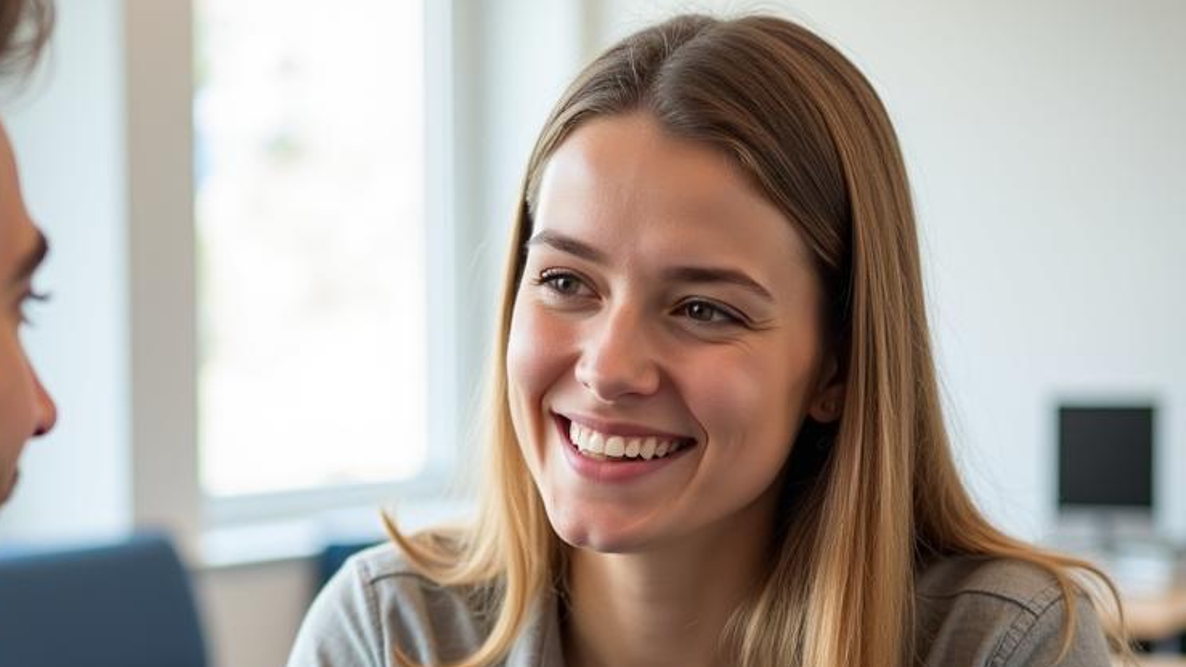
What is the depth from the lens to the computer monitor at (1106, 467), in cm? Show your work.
Opposite edges: (1103, 401), (1103, 518)
Actual span across the line of sight ≈ 31.2 cm
Span in the image = 518 − 401 = 117 px
Focal length ≈ 2300 px
Distance = focal length × actual span ÷ span in the image = 2300 × 31.2 ÷ 117 = 613.3 cm
